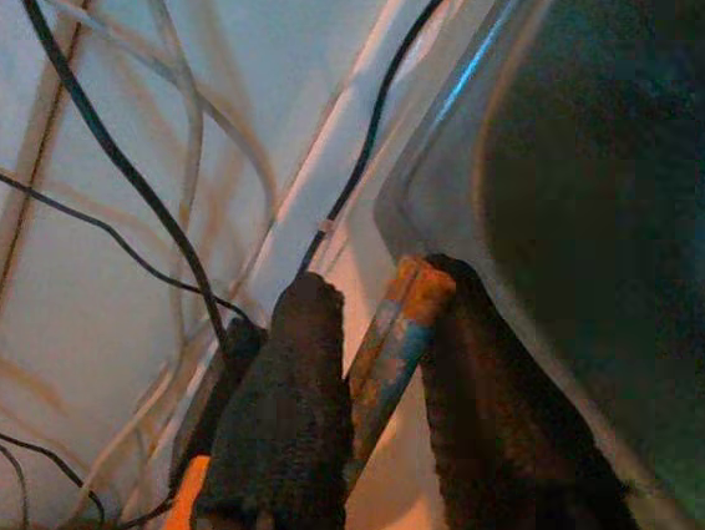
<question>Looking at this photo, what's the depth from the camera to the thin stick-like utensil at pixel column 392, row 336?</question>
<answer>Roughly 86 mm</answer>
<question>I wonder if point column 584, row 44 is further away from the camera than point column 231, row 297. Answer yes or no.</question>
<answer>No</answer>
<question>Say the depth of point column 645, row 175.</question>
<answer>Roughly 245 mm</answer>
